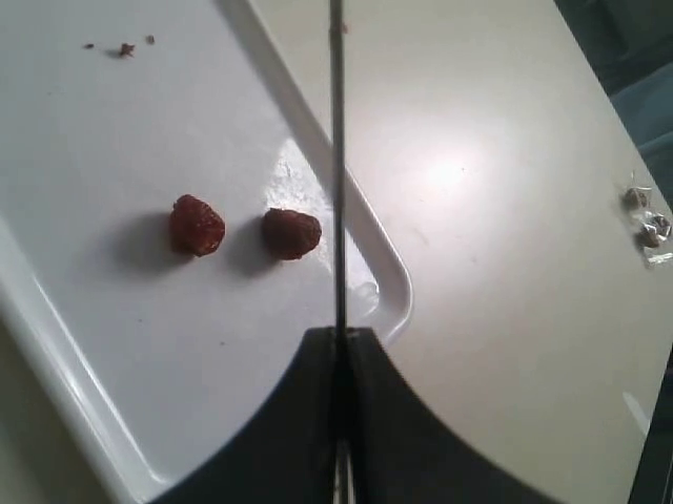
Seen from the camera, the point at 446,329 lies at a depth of 0.337 m.
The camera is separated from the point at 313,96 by 0.334 m.
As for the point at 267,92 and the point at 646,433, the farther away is the point at 646,433.
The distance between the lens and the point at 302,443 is 0.072 m.
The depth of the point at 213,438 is 0.216 m.
